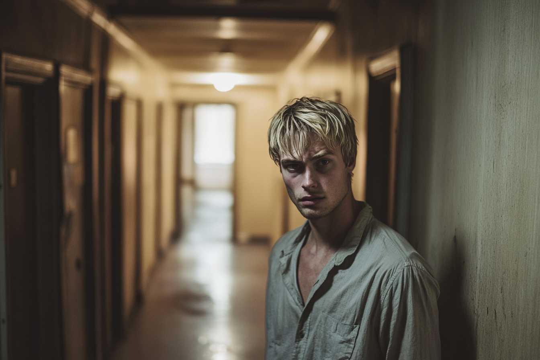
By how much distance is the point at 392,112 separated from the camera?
2.38 meters

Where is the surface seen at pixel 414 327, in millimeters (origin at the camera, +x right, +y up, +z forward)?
(350, -358, 1050)

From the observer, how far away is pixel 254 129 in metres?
7.82

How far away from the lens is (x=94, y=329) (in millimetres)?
3250

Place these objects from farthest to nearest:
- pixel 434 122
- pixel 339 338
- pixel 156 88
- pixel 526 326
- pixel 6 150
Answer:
pixel 156 88 > pixel 6 150 > pixel 434 122 > pixel 339 338 > pixel 526 326

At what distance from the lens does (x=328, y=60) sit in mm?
3342

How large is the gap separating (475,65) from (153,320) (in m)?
3.84

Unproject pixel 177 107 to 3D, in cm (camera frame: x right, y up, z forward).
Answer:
(-167, 130, 778)

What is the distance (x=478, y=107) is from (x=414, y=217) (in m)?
0.62

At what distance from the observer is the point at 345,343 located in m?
1.17

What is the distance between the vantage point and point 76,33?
2.85m

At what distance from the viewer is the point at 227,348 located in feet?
11.6

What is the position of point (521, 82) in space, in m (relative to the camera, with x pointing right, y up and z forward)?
(0.56, 0.22, 0.97)

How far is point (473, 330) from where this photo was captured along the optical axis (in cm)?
119

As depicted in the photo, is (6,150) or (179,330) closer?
(6,150)

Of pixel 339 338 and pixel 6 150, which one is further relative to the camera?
pixel 6 150

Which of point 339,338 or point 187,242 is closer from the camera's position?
point 339,338

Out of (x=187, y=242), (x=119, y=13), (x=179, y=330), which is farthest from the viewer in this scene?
(x=187, y=242)

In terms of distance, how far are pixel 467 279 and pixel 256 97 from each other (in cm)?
681

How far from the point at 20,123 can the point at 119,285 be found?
6.67ft

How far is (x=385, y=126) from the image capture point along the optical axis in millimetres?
2406

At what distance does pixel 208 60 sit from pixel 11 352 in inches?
162

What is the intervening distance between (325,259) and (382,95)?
128 centimetres
